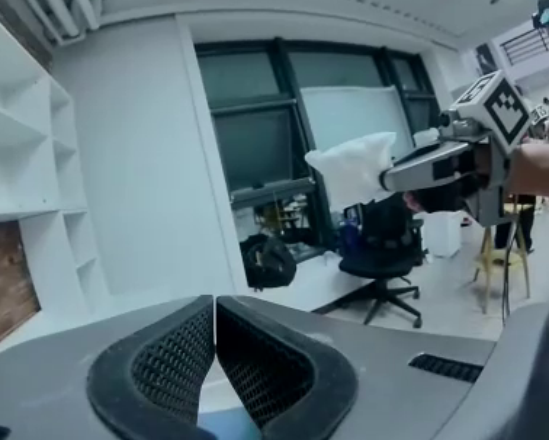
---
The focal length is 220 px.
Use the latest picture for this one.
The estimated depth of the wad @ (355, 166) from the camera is 24.6 centimeters.
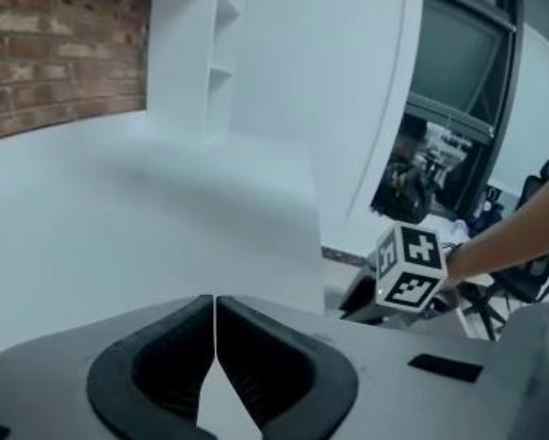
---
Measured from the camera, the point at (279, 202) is 43.3 centimeters away.
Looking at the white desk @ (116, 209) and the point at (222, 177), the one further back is the point at (222, 177).
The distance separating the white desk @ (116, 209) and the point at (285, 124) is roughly 104.1 centimeters.
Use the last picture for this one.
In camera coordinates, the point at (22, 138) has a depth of 23.5 centimeters.
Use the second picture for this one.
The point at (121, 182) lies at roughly 34.4 centimeters from the camera.
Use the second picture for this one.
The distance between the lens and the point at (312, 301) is 25.0 centimeters.
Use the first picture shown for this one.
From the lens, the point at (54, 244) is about 61.1 centimeters away.
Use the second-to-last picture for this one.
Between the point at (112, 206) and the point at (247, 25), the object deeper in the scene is the point at (247, 25).
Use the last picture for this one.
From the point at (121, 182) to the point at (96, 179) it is 5.5 centimeters.
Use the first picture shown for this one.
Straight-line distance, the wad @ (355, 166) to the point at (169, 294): 103.4 centimeters.
